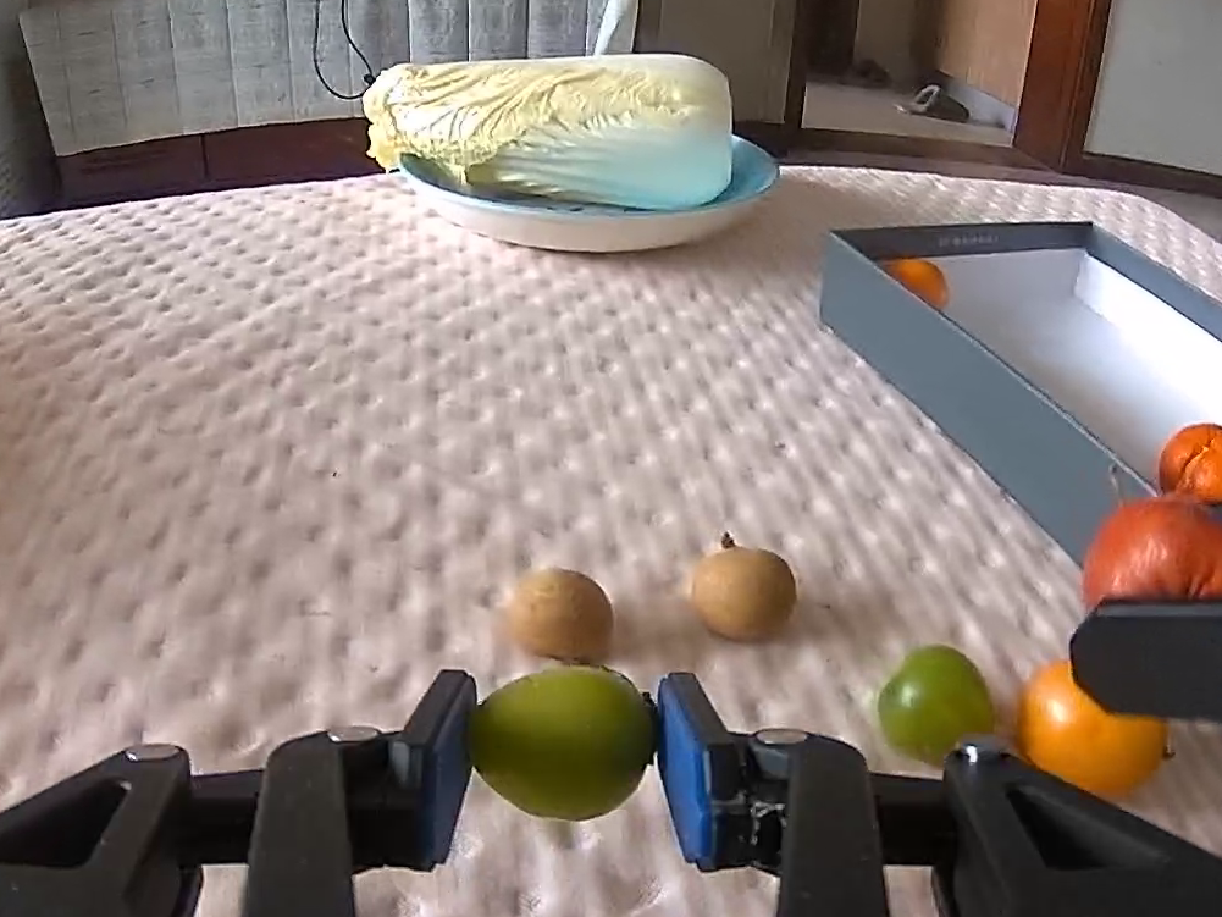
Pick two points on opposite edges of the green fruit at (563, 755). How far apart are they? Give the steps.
Physical size ≈ 2.6 cm
Edges: (563, 666), (563, 821)
Apparent size = 821 - 666 = 155 px
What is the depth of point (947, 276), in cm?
38.6
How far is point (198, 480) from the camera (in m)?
0.28
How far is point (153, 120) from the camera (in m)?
1.56
